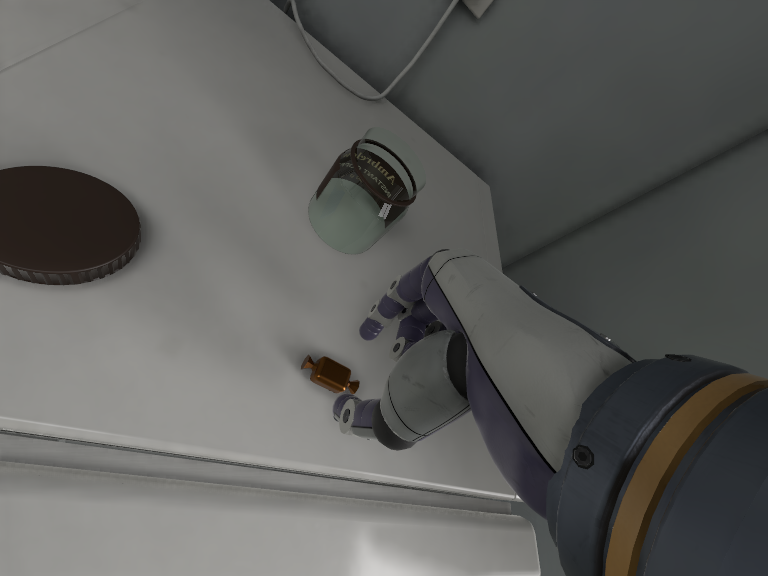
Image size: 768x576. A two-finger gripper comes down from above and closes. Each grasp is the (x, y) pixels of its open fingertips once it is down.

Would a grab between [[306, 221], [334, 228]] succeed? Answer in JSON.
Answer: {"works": false, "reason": "misses"}

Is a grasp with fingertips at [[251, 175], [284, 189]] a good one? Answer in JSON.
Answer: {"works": false, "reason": "misses"}

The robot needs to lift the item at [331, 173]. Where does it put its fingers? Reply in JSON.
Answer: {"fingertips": [[308, 179], [335, 192]]}

